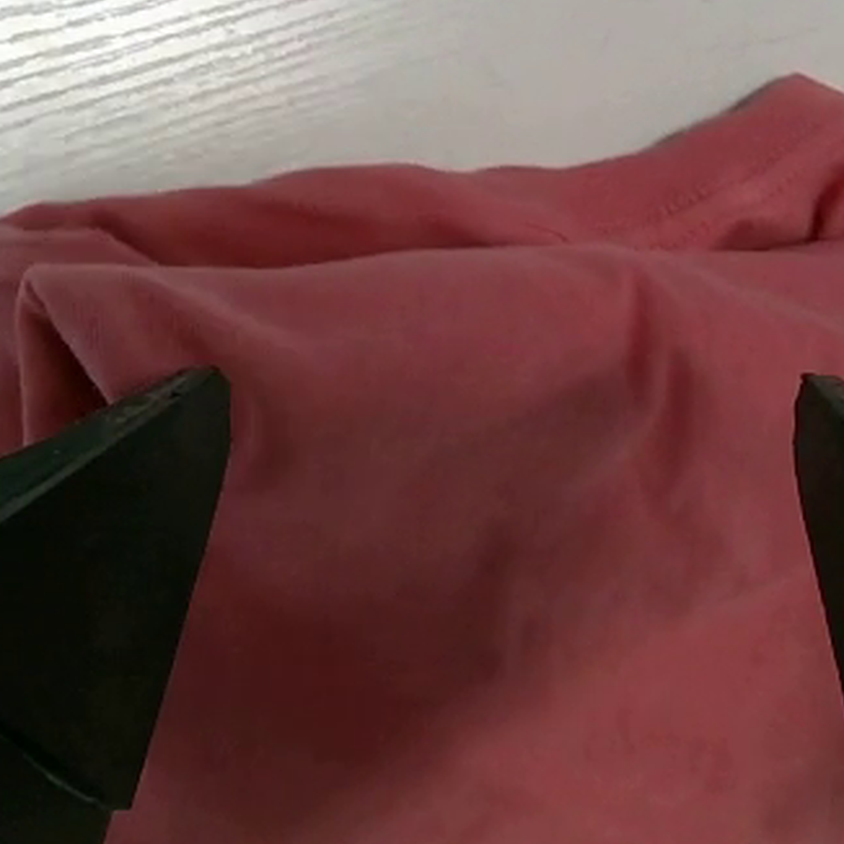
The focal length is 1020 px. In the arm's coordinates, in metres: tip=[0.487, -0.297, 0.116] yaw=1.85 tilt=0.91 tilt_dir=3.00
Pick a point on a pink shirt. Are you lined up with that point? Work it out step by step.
Pink shirt: pixel (537, 532)
Spot straight below the gripper: (410, 356)
Offset right in the image: about 0.026 m
Offset up in the image: about -0.037 m
Image right, in the arm's axes = (cos(yaw), sin(yaw)) = (cos(1.85), sin(1.85)) = (-0.276, 0.961)
Image up, in the arm's axes = (-sin(yaw), cos(yaw)) = (-0.961, -0.276)
Move = offset right * image right + offset up * image up = 0.026 * (-0.276, 0.961) + (-0.037) * (-0.961, -0.276) = (0.028, 0.035) m
Goal = tip + move = (0.487, -0.297) + (0.028, 0.035) = (0.515, -0.262) m
Length of the move = sqrt(0.028^2 + 0.035^2) = 0.045 m
Lined up (within 0.02 m)? 0.045 >= 0.02, so no
